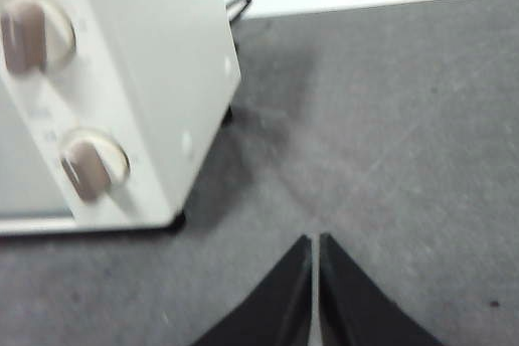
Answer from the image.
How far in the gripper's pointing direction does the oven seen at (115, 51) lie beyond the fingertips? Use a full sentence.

In the gripper's forward direction, the gap from the tips to the oven seen at (115, 51) measures 12.3 cm.

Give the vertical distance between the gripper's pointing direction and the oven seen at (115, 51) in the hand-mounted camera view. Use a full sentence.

The up/down move of the end effector in its own frame that lines it up with the oven seen at (115, 51) is 3.1 cm up.

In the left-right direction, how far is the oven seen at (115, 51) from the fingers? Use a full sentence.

Measured left/right from the fingertips, the oven seen at (115, 51) sits 9.9 cm left.

